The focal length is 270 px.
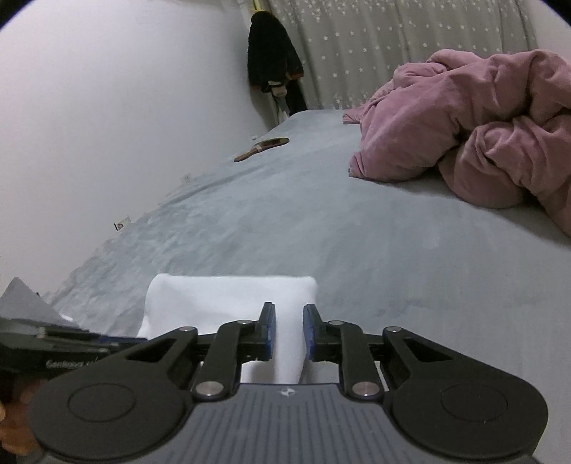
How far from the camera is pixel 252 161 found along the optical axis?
2.394 ft

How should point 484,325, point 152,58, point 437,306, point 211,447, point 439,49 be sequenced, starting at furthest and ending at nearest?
point 439,49 → point 152,58 → point 437,306 → point 484,325 → point 211,447

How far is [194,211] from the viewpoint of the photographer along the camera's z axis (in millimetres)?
492

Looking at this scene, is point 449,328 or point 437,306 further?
point 437,306

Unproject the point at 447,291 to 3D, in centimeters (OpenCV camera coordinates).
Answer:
(13.8, 3.8, 19.6)

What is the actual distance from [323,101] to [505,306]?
2376 millimetres

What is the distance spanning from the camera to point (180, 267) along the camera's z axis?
33.9 cm

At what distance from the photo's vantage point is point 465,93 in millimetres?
244

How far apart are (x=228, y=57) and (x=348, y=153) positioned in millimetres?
1874

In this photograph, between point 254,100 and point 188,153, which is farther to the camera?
point 254,100

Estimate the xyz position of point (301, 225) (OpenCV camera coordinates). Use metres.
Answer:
(0.020, -0.030, 0.355)

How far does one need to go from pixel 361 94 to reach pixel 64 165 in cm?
220.1

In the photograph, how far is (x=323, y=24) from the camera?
65.28 inches

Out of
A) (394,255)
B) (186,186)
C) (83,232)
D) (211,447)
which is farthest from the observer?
(83,232)

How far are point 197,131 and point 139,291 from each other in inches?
60.72

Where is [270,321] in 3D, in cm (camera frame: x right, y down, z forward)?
(-0.7, 3.1, 11.0)

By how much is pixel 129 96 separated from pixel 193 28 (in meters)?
0.862

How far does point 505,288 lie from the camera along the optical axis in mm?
173

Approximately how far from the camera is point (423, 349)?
0.073m

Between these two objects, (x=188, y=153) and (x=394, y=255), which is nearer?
(x=394, y=255)

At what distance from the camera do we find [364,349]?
76 millimetres

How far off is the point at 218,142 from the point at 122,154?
79.3 cm

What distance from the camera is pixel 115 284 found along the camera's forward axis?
341 millimetres
